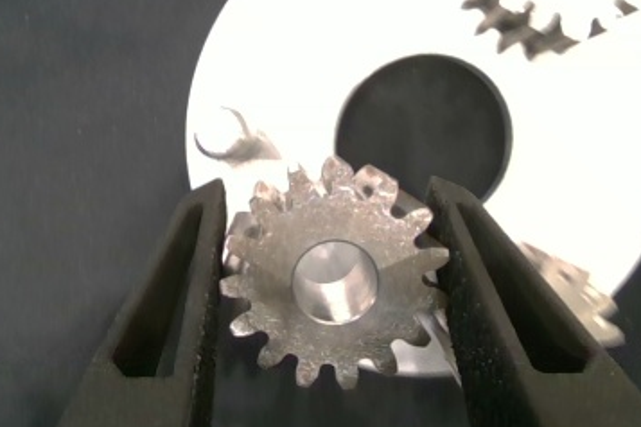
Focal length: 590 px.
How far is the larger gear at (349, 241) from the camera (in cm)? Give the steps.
True size: about 3.6 cm
Edges: (295, 356), (382, 173)
Size in pixels = sqrt((382 - 295)^2 + (356 - 173)^2) = 203 px
Distance = focal length * true size / size in pixels = 590 * 3.6 / 203 = 10.5 cm
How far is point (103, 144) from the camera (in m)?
0.188
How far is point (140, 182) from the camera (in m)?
0.188
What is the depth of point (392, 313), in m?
0.102
